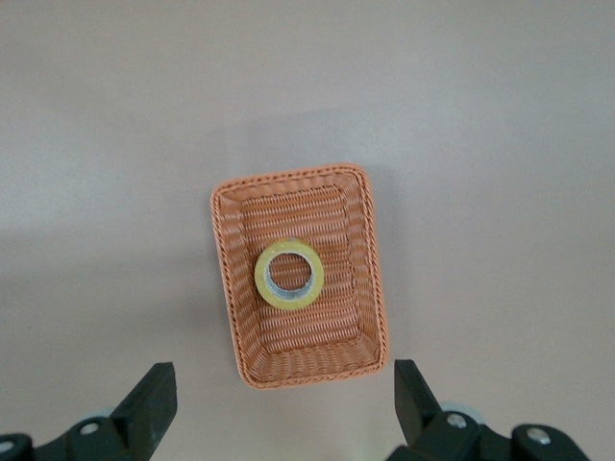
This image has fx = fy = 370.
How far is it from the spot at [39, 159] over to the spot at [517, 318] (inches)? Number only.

33.8

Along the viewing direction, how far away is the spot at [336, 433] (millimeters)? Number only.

673

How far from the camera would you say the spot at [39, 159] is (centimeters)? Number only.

61.5

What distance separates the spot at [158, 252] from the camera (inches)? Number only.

25.0

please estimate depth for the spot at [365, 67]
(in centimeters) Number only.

59.6

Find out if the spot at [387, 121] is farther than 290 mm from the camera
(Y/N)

Y

